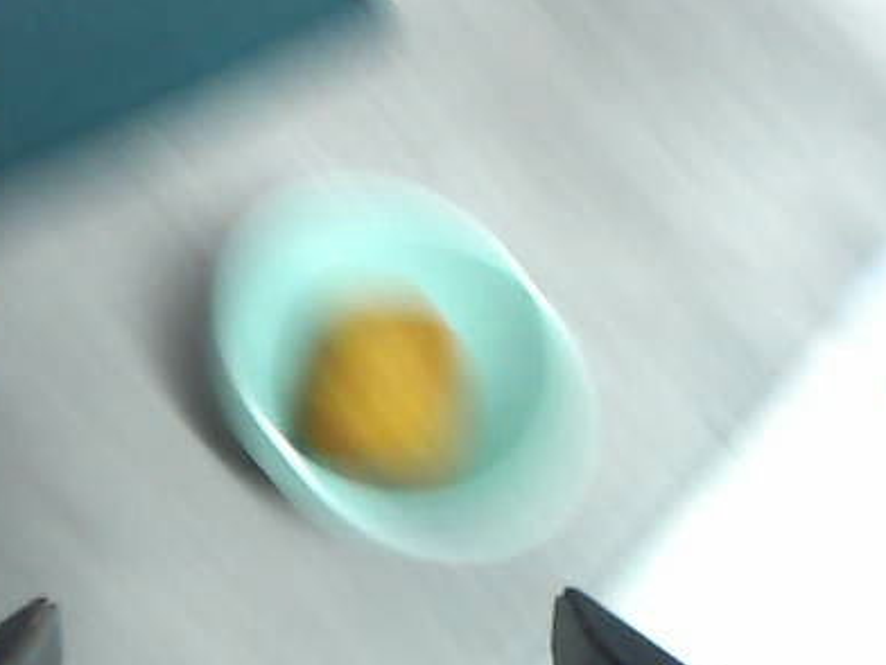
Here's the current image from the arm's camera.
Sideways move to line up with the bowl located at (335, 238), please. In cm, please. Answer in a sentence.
The sideways correction needed to align the end effector with the bowl is 0.8 cm right.
